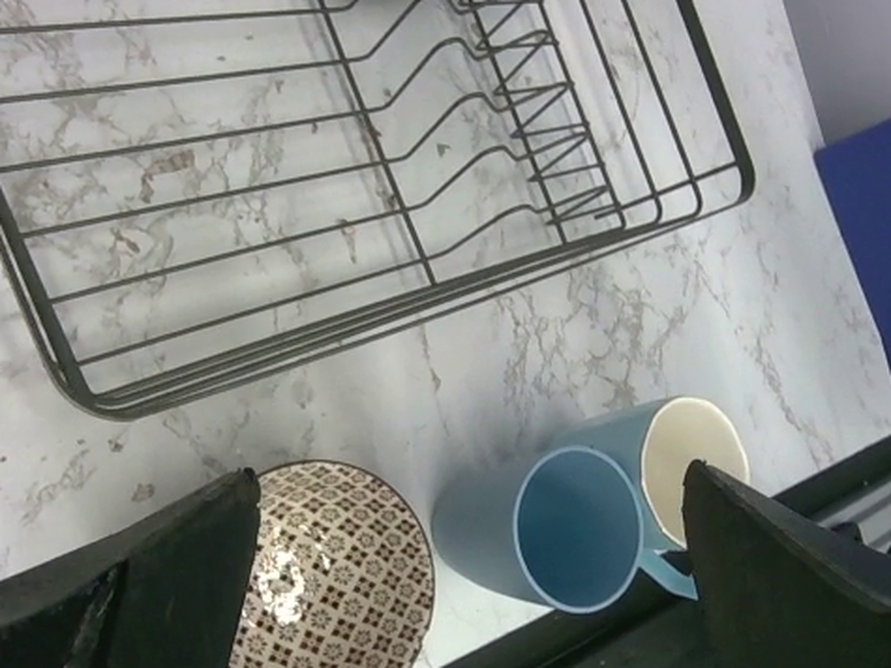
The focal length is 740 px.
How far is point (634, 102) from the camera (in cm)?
57.8
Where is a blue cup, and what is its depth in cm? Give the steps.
Position in the image: (544, 531)
Endpoints: (462, 574), (638, 498)
Apparent size = √((638 - 462)² + (574 - 498)²) = 192 px
Physical size ≈ 9.9 cm
Distance from the camera = focal length · physical size / apparent size = 740 · 9.9 / 192 = 38.2 cm
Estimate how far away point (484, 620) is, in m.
0.43
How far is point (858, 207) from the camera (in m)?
0.69
